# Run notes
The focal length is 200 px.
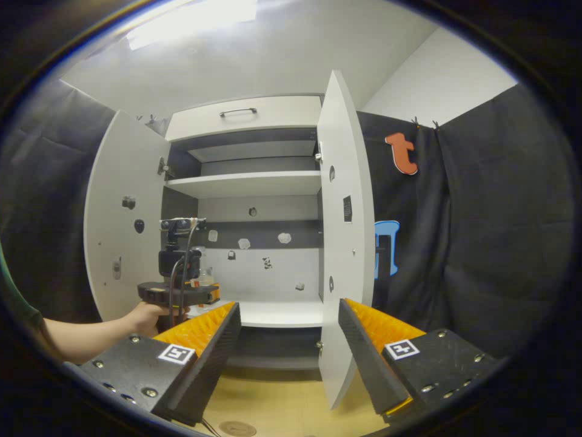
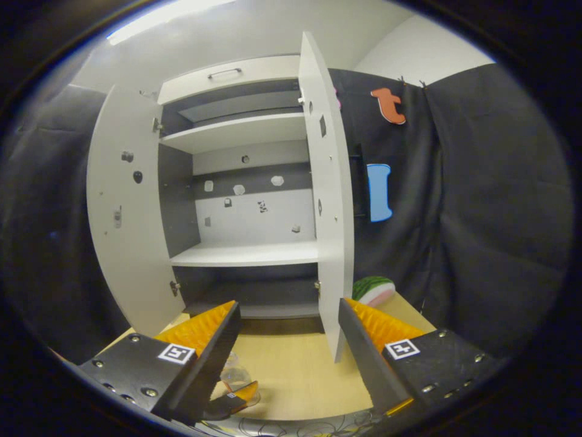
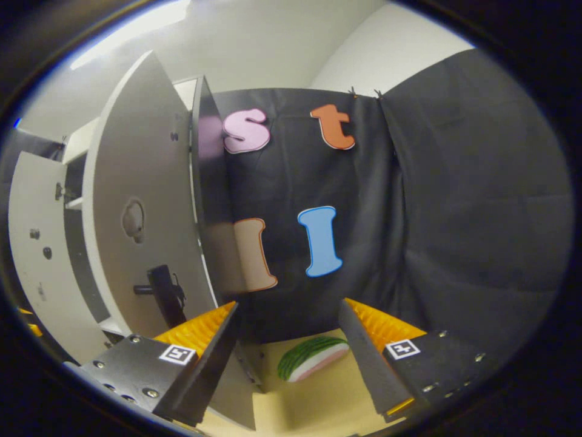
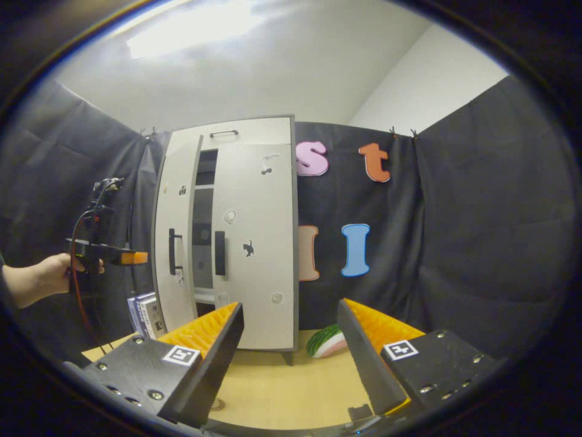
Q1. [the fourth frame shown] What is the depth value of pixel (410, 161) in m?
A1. ~1.049 m

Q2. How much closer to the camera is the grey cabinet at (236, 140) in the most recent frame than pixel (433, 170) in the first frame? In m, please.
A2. 0.212 m

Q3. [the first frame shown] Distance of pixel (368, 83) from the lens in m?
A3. ~1.749 m

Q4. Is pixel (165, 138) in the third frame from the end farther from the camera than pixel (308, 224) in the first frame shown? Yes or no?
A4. no

